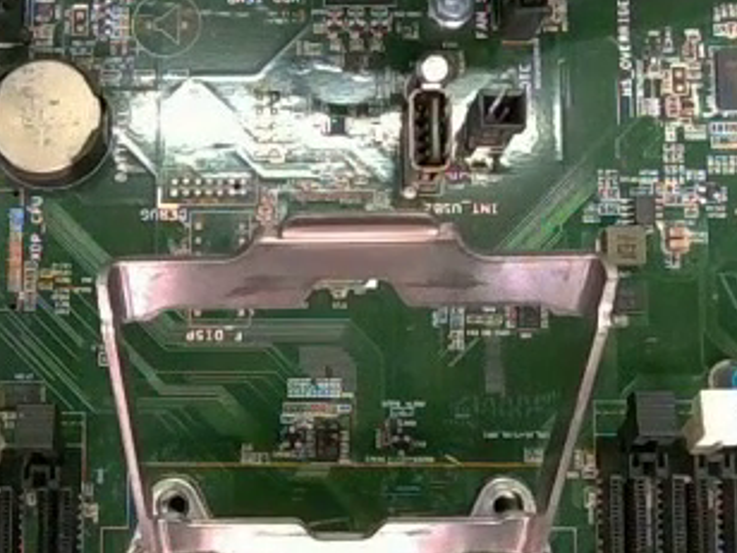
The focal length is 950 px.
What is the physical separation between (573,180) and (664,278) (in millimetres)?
23

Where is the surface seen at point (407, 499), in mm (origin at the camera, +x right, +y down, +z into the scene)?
(6, 38, 159)

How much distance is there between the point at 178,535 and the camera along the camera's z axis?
0.151 m

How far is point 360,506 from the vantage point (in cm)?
15.8

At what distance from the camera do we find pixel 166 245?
163mm

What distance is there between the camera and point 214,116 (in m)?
0.168

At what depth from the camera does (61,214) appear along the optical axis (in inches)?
6.41

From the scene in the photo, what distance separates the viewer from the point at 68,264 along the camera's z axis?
0.530 ft

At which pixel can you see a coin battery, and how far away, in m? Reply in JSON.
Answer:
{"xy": [49, 113], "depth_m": 0.160}

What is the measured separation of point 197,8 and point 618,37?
0.245 feet

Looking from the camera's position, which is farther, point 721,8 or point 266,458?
point 721,8

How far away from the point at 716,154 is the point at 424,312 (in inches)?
2.29

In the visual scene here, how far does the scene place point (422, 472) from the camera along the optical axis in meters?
0.160

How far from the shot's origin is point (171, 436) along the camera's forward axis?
15.7 centimetres

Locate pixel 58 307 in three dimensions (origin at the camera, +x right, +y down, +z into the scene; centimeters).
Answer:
(-5.4, 0.5, 16.0)

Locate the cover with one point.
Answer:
(343, 271)

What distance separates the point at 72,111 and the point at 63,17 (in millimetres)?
21

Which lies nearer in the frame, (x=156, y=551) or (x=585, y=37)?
(x=156, y=551)
